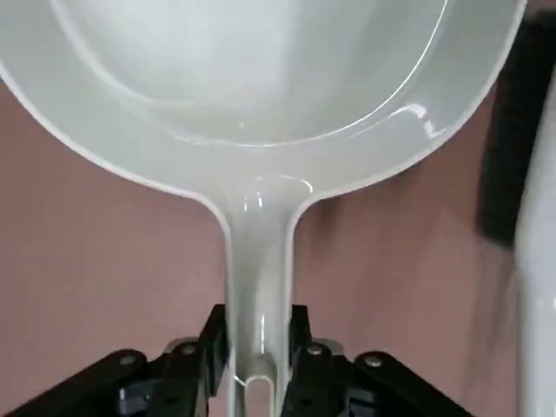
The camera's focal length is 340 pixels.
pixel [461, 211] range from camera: 10 in
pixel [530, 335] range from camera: 8 in
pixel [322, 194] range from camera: 6 in
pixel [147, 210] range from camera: 10 in
